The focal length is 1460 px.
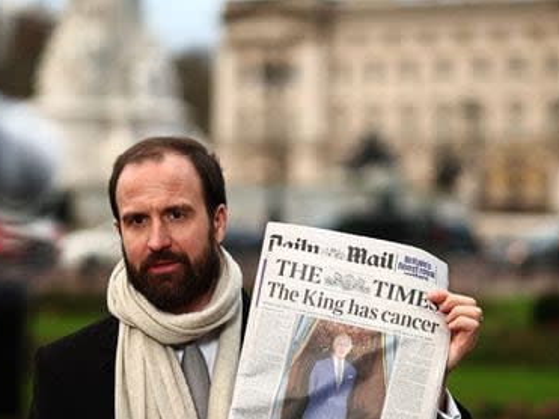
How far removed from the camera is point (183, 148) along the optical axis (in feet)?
9.31

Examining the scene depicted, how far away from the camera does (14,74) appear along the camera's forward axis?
2235 inches

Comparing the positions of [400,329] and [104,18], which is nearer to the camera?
[400,329]

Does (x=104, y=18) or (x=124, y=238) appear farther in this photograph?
(x=104, y=18)

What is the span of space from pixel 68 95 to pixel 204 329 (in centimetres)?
3648

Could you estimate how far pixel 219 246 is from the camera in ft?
9.38

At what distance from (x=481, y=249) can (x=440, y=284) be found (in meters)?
41.1

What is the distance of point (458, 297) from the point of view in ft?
8.78

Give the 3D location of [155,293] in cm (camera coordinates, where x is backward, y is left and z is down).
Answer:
(-277, 23, 16)

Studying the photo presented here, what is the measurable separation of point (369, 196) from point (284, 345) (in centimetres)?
4082

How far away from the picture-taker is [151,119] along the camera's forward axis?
39453 millimetres

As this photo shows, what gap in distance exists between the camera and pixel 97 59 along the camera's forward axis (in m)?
38.3

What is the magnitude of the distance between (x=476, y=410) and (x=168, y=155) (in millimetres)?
7925

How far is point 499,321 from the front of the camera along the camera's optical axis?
1938 cm

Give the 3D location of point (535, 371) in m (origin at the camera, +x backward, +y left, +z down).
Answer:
(-15.42, -2.71, 1.71)

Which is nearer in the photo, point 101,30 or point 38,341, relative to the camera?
point 38,341

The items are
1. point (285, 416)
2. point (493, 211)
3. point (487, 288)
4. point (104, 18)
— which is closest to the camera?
point (285, 416)

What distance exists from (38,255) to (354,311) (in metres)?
0.61

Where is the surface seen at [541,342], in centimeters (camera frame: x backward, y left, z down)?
(-1630, -293, 149)

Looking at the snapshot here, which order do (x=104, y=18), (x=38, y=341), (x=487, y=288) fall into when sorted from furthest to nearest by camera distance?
(x=104, y=18) → (x=487, y=288) → (x=38, y=341)

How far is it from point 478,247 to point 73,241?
17274mm

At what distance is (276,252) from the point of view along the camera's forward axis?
263cm

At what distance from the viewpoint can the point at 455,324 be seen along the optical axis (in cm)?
264
